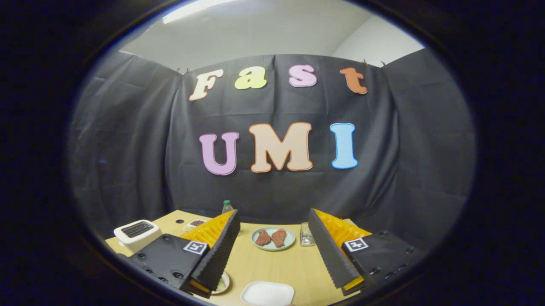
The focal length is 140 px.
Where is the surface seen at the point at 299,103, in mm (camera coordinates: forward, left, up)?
(744, -134, 371)

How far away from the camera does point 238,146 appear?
78.6 centimetres

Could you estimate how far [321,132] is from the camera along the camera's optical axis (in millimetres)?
732

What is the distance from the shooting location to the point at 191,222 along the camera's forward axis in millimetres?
571

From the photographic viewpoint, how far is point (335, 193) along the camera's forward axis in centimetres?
72.6

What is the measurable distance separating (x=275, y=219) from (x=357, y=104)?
96.3cm

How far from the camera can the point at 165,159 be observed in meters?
0.813

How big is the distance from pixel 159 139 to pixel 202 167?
47.0cm

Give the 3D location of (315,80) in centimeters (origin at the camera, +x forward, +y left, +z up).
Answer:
(73.6, -25.2, 57.8)

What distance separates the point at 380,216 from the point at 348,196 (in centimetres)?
35.0

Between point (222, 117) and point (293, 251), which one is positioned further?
point (222, 117)

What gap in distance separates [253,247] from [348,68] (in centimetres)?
134.5

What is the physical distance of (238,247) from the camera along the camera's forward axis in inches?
17.86

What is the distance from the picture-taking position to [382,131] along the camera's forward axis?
651mm

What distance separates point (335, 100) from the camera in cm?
71.4

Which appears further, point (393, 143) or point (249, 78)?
point (249, 78)
